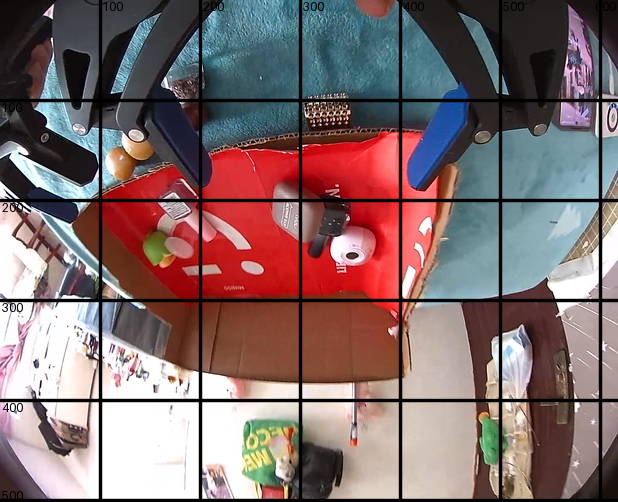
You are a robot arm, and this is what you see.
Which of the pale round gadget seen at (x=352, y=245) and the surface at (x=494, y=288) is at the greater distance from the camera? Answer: The surface at (x=494, y=288)
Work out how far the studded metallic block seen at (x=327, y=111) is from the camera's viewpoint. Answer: 13.6 cm
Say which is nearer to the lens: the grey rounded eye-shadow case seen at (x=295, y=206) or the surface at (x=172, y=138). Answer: The surface at (x=172, y=138)
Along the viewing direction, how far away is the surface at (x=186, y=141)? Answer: 7.9 cm
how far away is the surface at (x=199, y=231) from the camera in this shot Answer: 23.9 cm
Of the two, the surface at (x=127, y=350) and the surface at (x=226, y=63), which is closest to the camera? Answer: The surface at (x=226, y=63)
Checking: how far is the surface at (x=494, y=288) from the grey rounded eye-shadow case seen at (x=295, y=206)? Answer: 41.3 cm
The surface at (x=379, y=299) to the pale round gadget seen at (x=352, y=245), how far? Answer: 12.8 cm
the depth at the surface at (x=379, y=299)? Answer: 32.6 cm
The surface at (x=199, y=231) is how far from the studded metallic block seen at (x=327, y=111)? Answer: 18.2 cm
